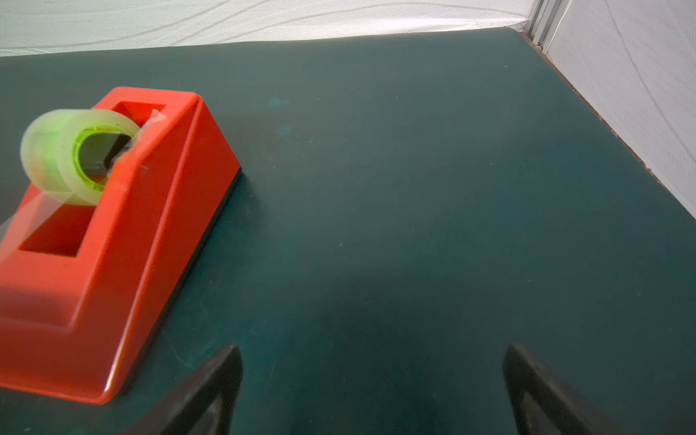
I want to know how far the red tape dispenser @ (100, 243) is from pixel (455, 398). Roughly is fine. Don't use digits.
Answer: Eighteen centimetres.
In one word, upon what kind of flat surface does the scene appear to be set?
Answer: Tabletop
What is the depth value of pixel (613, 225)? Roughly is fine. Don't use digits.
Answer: Eighteen centimetres.
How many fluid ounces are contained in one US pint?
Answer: One US pint contains 16 US fluid ounces.
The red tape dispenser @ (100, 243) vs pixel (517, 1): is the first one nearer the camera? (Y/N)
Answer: Y.
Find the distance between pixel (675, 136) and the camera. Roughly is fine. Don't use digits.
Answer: Twenty-three centimetres.
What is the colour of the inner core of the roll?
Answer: Bright lime green
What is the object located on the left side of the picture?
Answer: A tape dispenser
